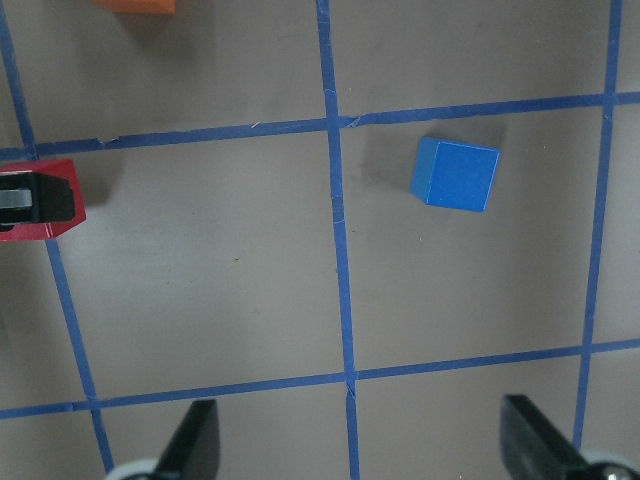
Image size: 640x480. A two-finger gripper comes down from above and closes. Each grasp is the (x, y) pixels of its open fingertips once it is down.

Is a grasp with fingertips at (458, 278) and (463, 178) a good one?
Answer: No

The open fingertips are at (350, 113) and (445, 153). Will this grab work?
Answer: No

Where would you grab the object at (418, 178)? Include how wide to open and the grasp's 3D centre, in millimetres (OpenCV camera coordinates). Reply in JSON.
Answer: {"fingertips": [[402, 158], [495, 188]], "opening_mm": 84, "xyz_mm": [104, -54, 381]}

